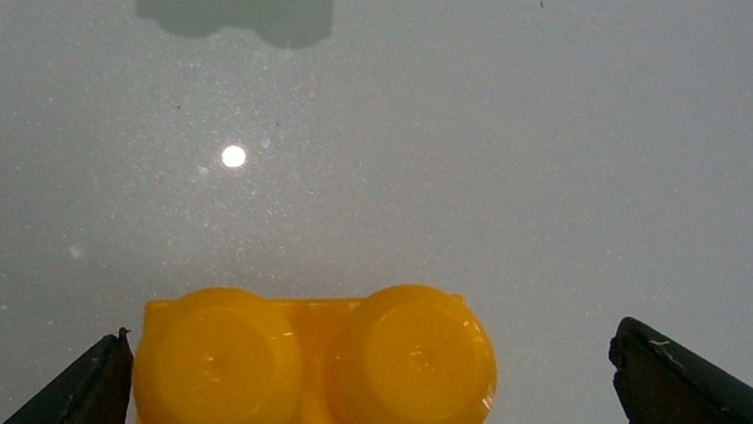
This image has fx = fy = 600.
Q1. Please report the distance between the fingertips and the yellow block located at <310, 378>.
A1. 1.2 cm

